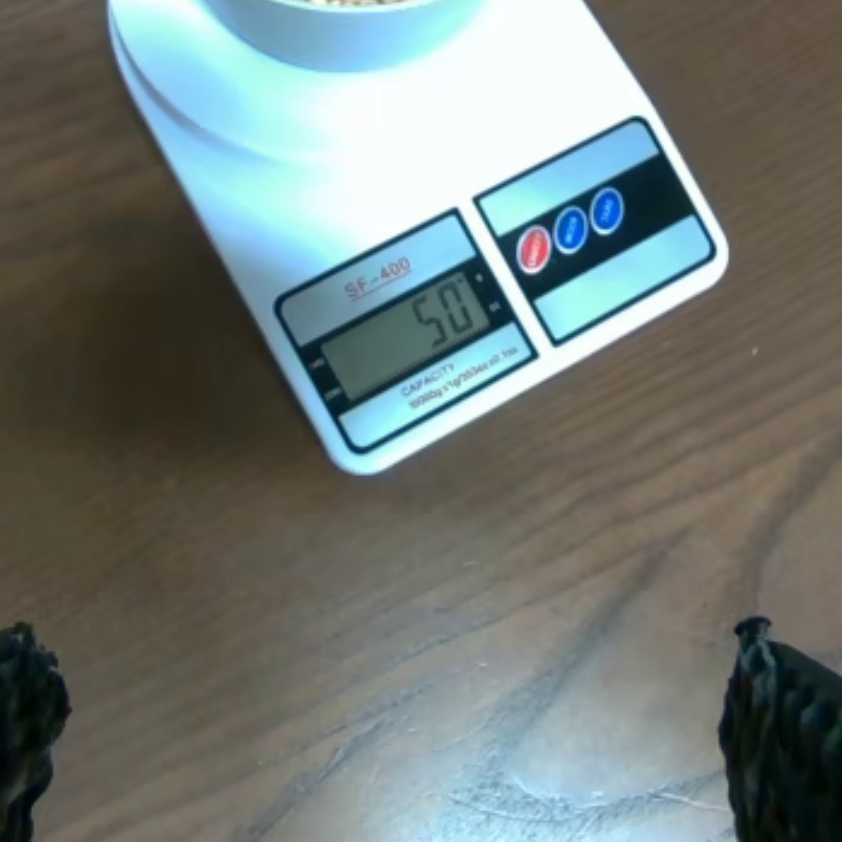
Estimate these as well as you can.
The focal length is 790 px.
From the wrist camera view, is the scale seen at x=449, y=203 on the gripper's left side? Format: JSON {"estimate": false}
From the wrist camera view, is the bowl seen at x=314, y=34 on the gripper's left side? Format: JSON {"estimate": true}
From the wrist camera view, is the display seen at x=433, y=322 on the gripper's left side? Format: JSON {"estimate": false}
Seen from my wrist camera, is the bowl seen at x=314, y=34 above or below my line, and how far, in m? Format: JSON Positive means down. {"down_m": -0.070}
would 0.2 meters of forward travel leave the gripper short of the bowl seen at x=314, y=34
Format: JSON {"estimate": false}
Along the line the hand is pointing, how far ahead of the fingertips does the scale seen at x=449, y=203 lie, in m? Format: JSON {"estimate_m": 0.185}
How far off is the display seen at x=433, y=322 from whoever took this picture, in m? Format: JSON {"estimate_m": 0.248}
